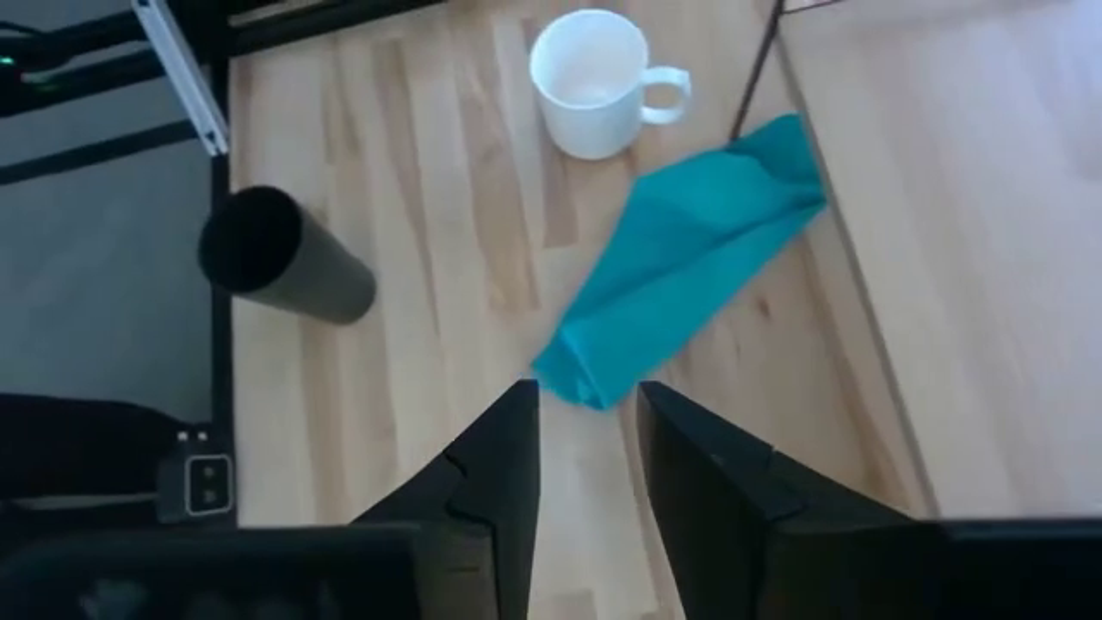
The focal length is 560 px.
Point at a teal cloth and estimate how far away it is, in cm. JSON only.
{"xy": [717, 209], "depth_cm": 44.4}
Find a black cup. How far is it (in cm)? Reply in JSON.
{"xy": [272, 259], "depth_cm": 42.6}
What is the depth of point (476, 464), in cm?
7.0
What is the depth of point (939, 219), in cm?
29.2
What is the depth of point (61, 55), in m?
0.588
